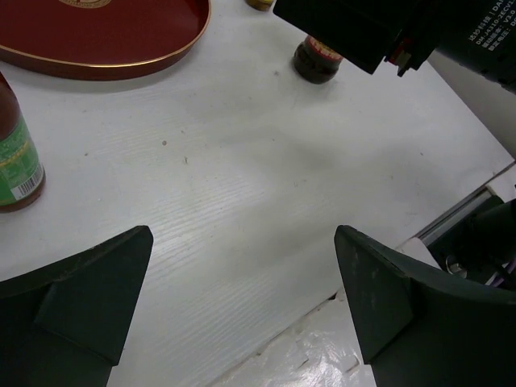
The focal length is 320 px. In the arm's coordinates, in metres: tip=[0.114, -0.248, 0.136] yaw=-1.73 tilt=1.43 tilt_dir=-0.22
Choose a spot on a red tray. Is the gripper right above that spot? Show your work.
Red tray: pixel (79, 39)
Going straight down, the gripper lands at: (186, 295)
Offset right in the image ~ -0.142 m
Offset up in the image ~ 0.248 m
Image right, in the arm's axes = (cos(yaw), sin(yaw)) = (cos(-1.73), sin(-1.73)) = (-0.159, -0.987)
Image up, in the arm's axes = (-sin(yaw), cos(yaw)) = (0.987, -0.159)
Move = offset right * image right + offset up * image up = -0.142 * (-0.159, -0.987) + 0.248 * (0.987, -0.159) = (0.267, 0.101) m
New position = tip + move = (0.114, -0.248) + (0.267, 0.101) = (0.381, -0.147) m
Distance to move = sqrt(0.267**2 + 0.101**2) = 0.285 m
Lined up (within 0.02 m)? 0.285 >= 0.02, so no
